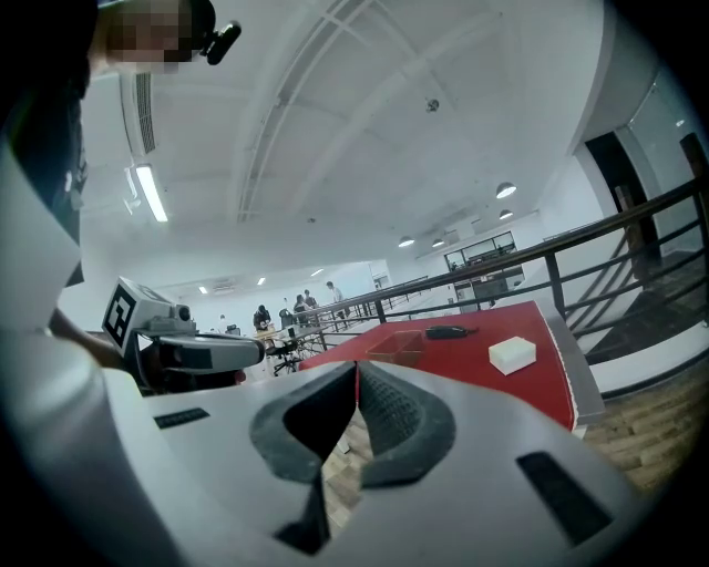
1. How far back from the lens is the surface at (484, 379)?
Approximately 33.2cm
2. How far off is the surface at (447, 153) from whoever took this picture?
Approximately 311.9cm
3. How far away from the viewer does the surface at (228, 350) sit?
Approximately 12.4cm
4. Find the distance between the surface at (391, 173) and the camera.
Approximately 368.8cm
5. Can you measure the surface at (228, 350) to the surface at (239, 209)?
Approximately 406.9cm
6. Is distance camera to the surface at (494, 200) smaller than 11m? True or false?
True
